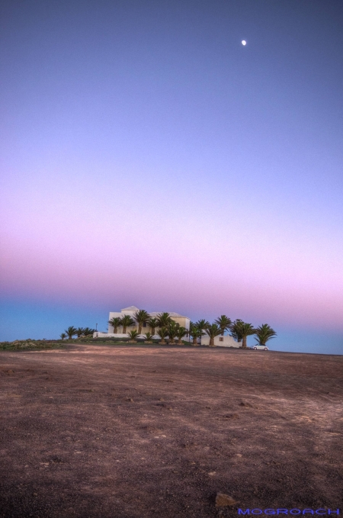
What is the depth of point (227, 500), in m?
3.697
